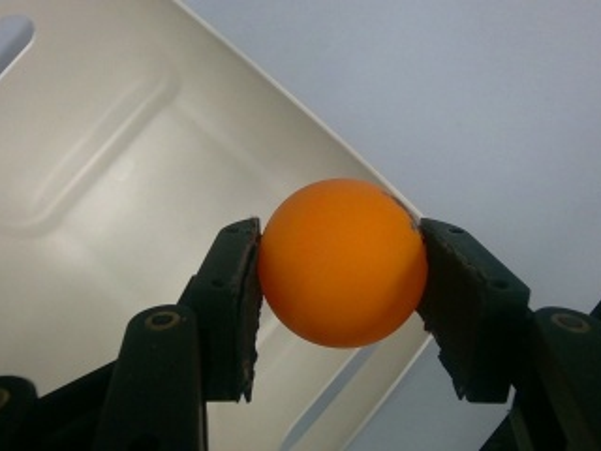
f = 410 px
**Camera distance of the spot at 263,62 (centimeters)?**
The spot at 263,62 sits about 32.3 cm away.

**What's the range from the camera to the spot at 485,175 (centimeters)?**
The depth is 31.7 cm.

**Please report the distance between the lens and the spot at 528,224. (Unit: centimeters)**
It's 31.5 cm away.

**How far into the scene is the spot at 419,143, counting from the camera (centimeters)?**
Maybe 31.9 cm.

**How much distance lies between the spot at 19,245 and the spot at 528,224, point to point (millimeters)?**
Close to 390 mm.

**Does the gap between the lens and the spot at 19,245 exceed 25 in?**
No

